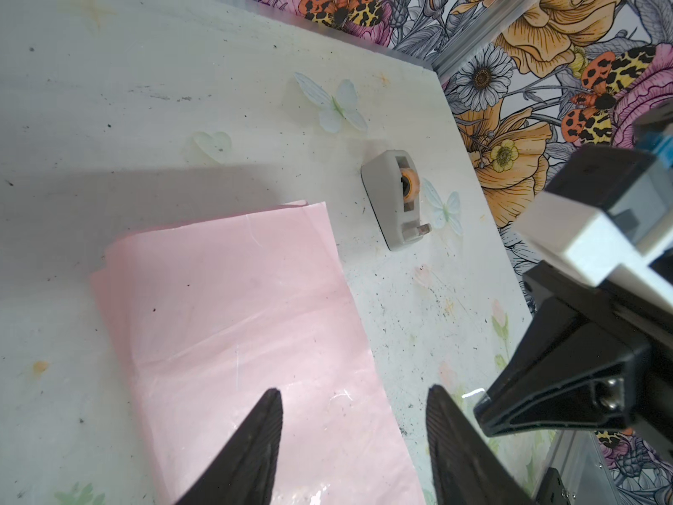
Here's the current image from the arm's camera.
Give the straight-line distance between the paper @ (242, 305) and the tool tip. In inches, please.
4.1 inches
Is the pointing axis of your fingers within 1.5 inches of the small grey tape dispenser @ (395, 199)?
no
How far forward is the small grey tape dispenser @ (395, 199), measured from the fingertips along where the gripper points? In inches, please.
11.1 inches
